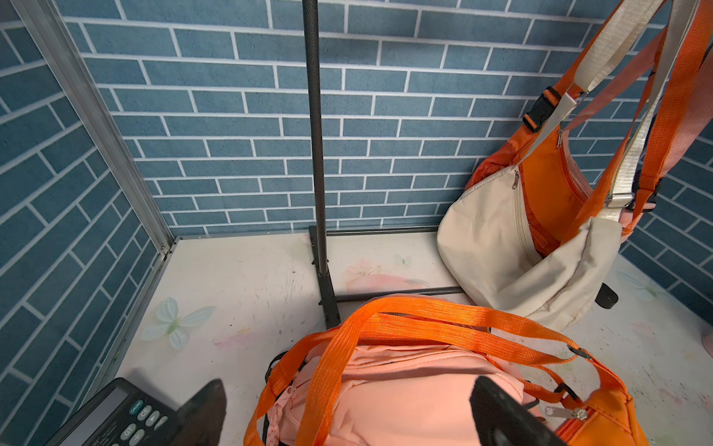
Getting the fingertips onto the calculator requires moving 0.29 m left, 0.25 m down and 0.13 m forward.
